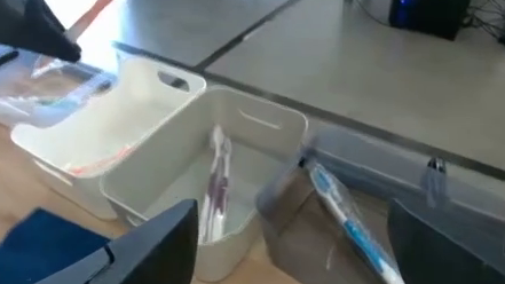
Would the hand remain short of the grey bin at (304, 255) following a 220 millimetres forward move along its axis? Answer in JSON. -> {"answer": false}
Would the hand remain short of the white bin at (158, 178) following a 410 millimetres forward move along its axis? Answer in JSON. -> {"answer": false}
Give me the side offset to the white bin at (158, 178), measured from the fingertips. (in millimeters) Answer in JSON. Use signs: + is right. -> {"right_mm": -133}
Figure out whether the grey bin at (304, 255) lies left or right of the hand. Answer in JSON. -> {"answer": "right"}
